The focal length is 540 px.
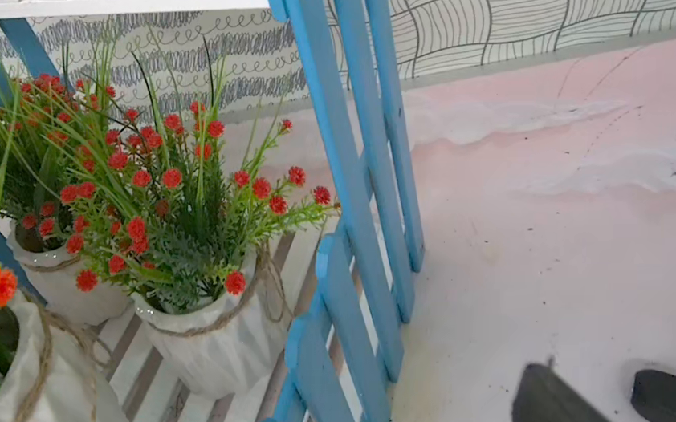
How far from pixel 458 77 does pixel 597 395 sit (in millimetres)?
288

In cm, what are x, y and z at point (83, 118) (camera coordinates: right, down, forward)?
(-17.0, -5.7, 33.5)

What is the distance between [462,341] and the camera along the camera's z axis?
39.3cm

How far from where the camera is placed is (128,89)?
57.3cm

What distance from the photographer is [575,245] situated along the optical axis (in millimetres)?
421

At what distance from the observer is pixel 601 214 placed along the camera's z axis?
43.2 centimetres

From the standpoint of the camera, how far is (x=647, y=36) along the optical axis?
0.55 meters

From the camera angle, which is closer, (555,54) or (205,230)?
(205,230)

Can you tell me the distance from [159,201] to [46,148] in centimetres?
12.1

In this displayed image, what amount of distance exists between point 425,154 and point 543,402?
0.40m

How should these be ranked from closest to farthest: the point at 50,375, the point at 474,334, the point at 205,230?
1. the point at 50,375
2. the point at 205,230
3. the point at 474,334

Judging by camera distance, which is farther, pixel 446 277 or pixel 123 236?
pixel 446 277

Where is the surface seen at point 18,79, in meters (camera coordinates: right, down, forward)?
(-0.234, -0.087, 0.352)

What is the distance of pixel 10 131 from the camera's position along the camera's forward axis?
33.1 centimetres

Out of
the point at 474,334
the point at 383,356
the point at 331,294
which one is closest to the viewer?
the point at 331,294

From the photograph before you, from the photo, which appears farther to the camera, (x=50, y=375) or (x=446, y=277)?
(x=446, y=277)

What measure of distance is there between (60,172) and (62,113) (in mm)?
41

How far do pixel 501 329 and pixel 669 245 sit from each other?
0.12 metres

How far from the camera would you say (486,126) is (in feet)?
1.65

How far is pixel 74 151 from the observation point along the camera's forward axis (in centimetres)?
31.9

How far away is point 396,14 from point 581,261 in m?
0.26

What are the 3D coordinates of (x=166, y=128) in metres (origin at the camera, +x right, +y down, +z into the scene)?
(-0.095, -0.043, 0.286)

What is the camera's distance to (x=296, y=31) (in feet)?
0.62
